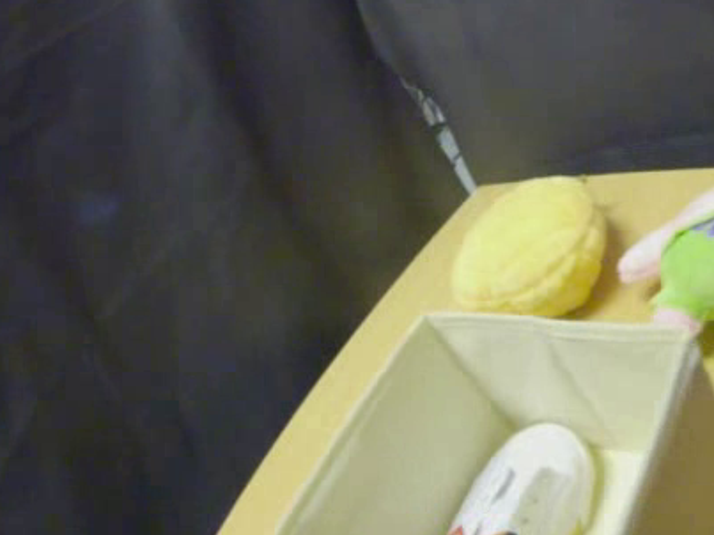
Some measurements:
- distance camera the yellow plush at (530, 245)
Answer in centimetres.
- 55.0 cm
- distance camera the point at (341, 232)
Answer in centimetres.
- 97.7 cm
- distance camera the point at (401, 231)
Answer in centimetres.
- 103.3 cm
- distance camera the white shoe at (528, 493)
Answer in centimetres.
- 34.6 cm
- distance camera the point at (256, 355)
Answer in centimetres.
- 89.0 cm
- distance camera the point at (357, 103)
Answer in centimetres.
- 98.3 cm
